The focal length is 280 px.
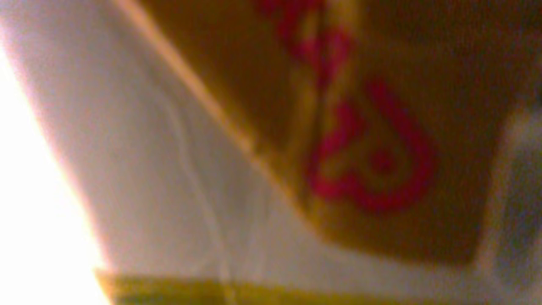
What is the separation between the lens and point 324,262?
3.99 inches
